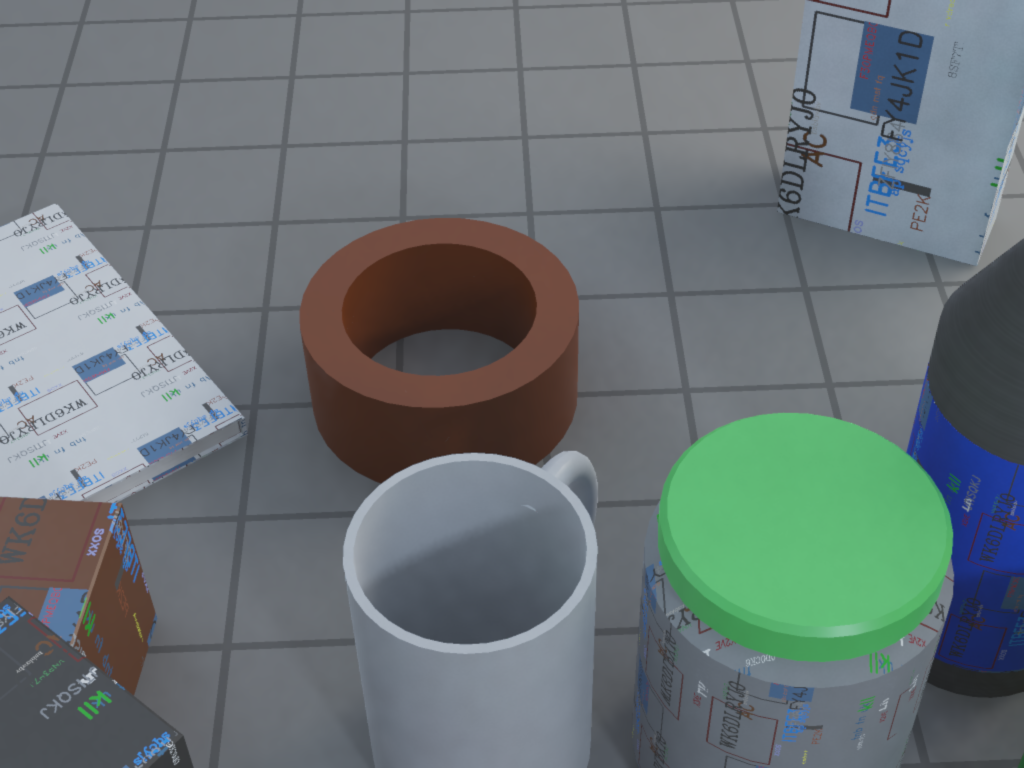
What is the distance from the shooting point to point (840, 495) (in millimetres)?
432

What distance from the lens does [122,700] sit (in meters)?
0.343

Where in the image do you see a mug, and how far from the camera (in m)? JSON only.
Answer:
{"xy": [477, 585], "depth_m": 0.511}

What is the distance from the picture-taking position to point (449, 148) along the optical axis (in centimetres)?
74.9

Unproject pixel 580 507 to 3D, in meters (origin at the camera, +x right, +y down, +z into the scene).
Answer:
(0.020, 0.036, 0.453)

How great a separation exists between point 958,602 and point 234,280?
0.347 m

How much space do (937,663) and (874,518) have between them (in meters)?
0.119

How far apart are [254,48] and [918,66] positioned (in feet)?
1.175

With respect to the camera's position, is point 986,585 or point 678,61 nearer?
point 986,585

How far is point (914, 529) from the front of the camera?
423 mm

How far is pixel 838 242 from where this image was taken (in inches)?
27.33

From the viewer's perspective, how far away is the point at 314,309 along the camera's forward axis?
23.54 inches

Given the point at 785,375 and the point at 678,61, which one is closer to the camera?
the point at 785,375

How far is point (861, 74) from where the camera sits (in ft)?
2.104

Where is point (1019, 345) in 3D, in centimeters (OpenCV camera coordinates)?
(14.2, -1.1, 42.9)

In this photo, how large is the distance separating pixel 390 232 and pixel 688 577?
0.861ft

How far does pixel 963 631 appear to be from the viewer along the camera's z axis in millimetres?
503

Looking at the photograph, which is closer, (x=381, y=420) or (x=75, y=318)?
(x=381, y=420)
